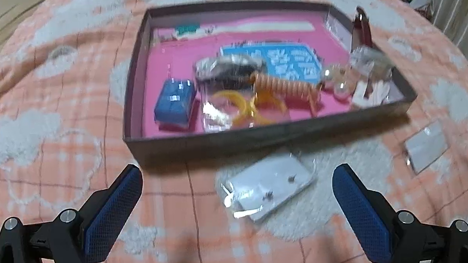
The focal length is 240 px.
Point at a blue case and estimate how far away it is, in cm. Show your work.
Position in the image: (175, 102)
Edge pixels: (157, 98), (192, 106)
Size in pixels = sqrt((192 - 157)**2 + (106 - 98)**2) = 36 px
Actual size ~ 3.2 cm
Distance = focal length * actual size / size in pixels = 240 * 3.2 / 36 = 21.3 cm
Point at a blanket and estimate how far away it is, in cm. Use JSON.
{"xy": [45, 127], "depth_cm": 19.7}
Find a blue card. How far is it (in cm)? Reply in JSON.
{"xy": [282, 59], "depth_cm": 28.5}
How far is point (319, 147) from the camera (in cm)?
21.2
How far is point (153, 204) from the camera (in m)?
0.166
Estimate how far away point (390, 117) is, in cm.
23.2
